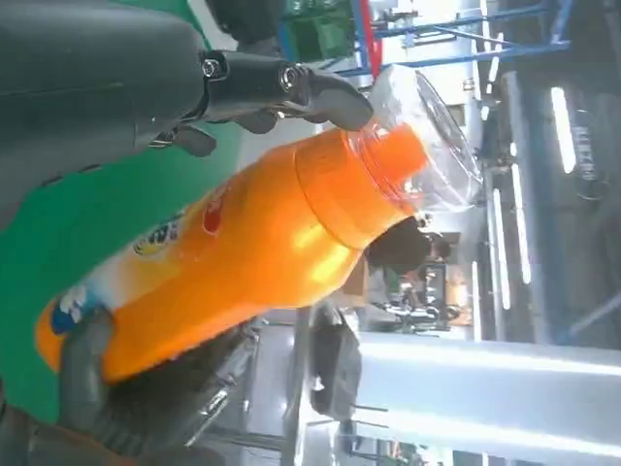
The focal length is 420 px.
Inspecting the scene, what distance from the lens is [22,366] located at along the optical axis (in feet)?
1.239

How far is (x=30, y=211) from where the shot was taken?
0.402 m

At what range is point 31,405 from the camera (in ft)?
1.255

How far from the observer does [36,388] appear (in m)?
0.391

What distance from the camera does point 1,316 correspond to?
362 millimetres

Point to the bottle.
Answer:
(269, 244)
